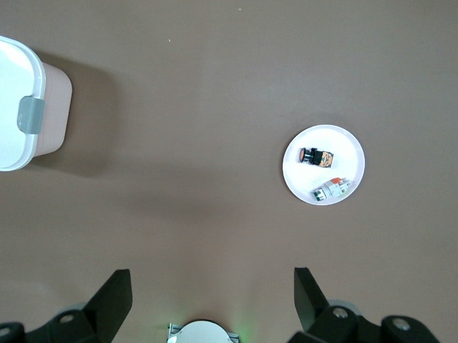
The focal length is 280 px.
<question>width of the white plate @ 304,178 in inches?</question>
<answer>The white plate @ 304,178: about 7.3 inches.</answer>
<question>How far is the white plate @ 304,178 from where the picture was taken in inches?</question>
<answer>25.4 inches, roughly.</answer>
